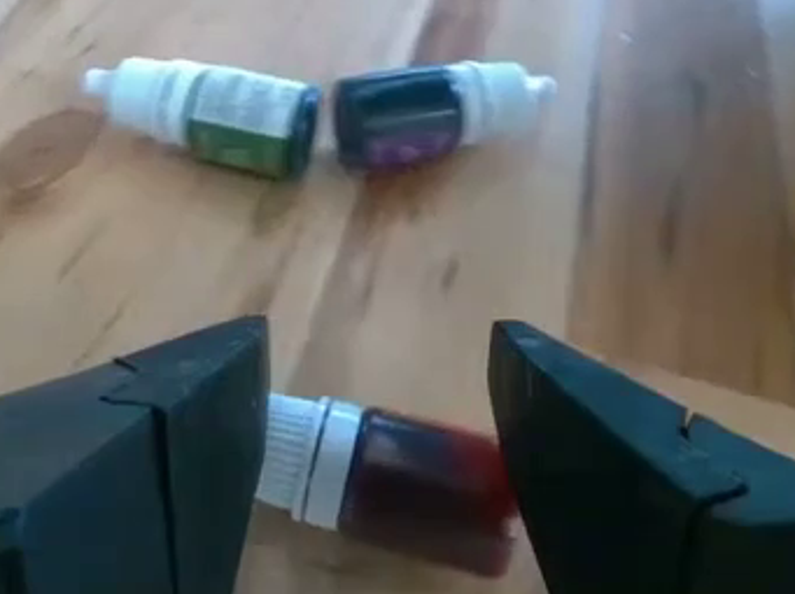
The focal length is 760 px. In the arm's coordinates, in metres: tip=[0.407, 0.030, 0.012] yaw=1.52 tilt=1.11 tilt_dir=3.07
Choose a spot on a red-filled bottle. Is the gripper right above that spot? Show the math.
Red-filled bottle: at (402, 464)
Going straight down, the gripper lands at: (381, 390)
Error right in the image ~ 0.003 m
Error up in the image ~ -0.013 m
Image right, in the arm's axes = (cos(yaw), sin(yaw)) = (cos(1.52), sin(1.52)) = (0.051, 0.999)
Image up, in the arm's axes = (-sin(yaw), cos(yaw)) = (-0.999, 0.051)
Move = error right * image right + error up * image up = 0.003 * (0.051, 0.999) + (-0.013) * (-0.999, 0.051) = (0.013, 0.002) m
Goal = tip + move = (0.407, 0.030) + (0.013, 0.002) = (0.420, 0.032) m
Distance to move = sqrt(0.013**2 + 0.002**2) = 0.013 m
Lined up (within 0.02 m)? 0.013 < 0.02, so yes
